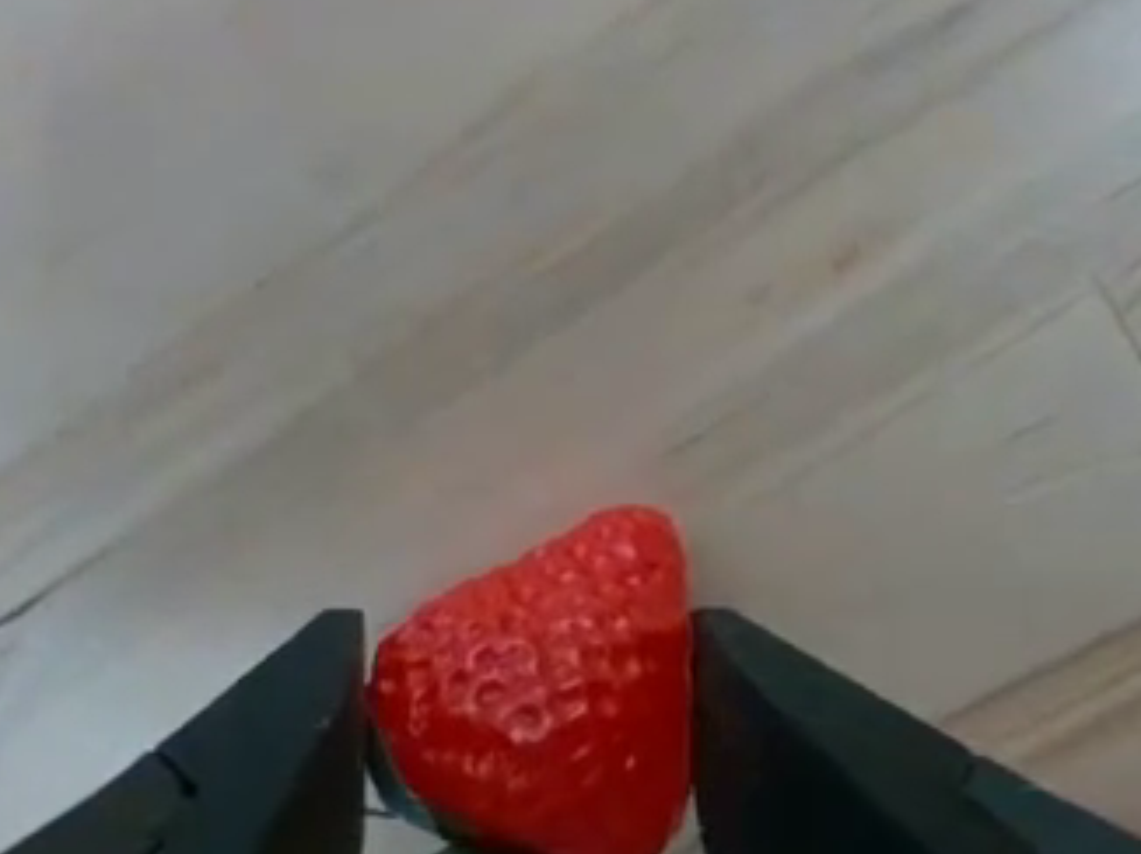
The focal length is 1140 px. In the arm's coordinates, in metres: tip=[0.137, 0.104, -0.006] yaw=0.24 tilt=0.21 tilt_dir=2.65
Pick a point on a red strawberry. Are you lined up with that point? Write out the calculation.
Red strawberry: at (533, 701)
Where the gripper would land: (547, 669)
Error right in the image ≈ 0.000 m
Error up in the image ≈ 0.002 m
Image right, in the arm's axes = (cos(yaw), sin(yaw)) = (cos(0.24), sin(0.24)) = (0.971, 0.238)
Image up, in the arm's axes = (-sin(yaw), cos(yaw)) = (-0.238, 0.971)
Move = error right * image right + error up * image up = 0.000 * (0.971, 0.238) + 0.002 * (-0.238, 0.971) = (0.000, 0.002) m
New position = tip + move = (0.137, 0.104) + (0.000, 0.002) = (0.137, 0.106) m
Distance to move = sqrt(0.000^2 + 0.002^2) = 0.002 m
Lined up (within 0.02 m)? 0.002 < 0.02, so yes
